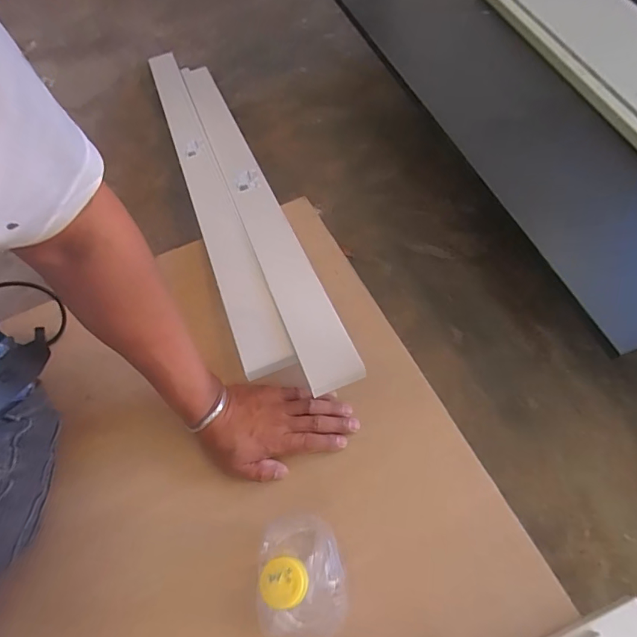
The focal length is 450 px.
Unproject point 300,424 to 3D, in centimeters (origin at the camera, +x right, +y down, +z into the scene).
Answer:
(-2.0, 11.7, 49.6)

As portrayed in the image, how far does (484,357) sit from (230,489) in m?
0.416

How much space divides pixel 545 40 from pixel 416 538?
0.702 metres

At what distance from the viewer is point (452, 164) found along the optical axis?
2.819 feet

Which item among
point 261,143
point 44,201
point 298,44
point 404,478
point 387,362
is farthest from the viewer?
point 298,44

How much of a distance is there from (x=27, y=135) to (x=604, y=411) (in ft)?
2.356

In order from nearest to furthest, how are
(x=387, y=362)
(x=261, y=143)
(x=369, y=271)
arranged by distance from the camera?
(x=387, y=362), (x=369, y=271), (x=261, y=143)

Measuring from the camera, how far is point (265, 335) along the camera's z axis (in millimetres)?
512

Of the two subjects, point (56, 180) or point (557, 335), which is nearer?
point (56, 180)

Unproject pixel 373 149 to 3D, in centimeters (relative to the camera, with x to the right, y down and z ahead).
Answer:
(11.0, -33.9, 89.4)

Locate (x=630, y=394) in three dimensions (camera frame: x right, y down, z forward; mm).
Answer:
(443, 107, 636)

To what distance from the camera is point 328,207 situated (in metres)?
0.838

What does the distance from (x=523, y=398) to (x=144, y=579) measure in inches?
20.96

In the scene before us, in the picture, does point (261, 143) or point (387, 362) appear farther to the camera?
point (261, 143)

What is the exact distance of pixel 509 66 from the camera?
2.663ft

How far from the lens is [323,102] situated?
37.28 inches

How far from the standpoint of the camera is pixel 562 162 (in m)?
0.682

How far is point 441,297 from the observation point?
2.415 ft

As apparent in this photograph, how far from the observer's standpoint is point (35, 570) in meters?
0.452

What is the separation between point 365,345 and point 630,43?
0.652 metres

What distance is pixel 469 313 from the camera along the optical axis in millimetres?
711

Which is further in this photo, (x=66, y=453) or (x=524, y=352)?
(x=524, y=352)

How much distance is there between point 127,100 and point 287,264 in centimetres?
68.4
